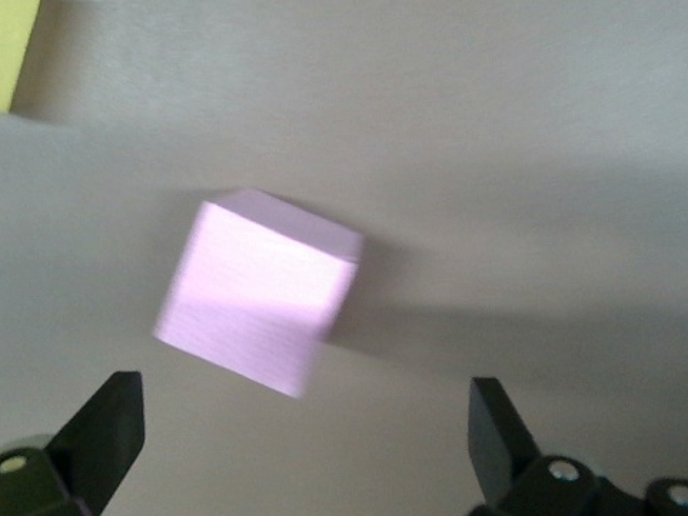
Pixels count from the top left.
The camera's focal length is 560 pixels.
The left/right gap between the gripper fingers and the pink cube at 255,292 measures 23 mm to the left.
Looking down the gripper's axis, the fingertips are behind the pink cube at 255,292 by 49 mm.
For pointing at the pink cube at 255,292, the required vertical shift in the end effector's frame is up.
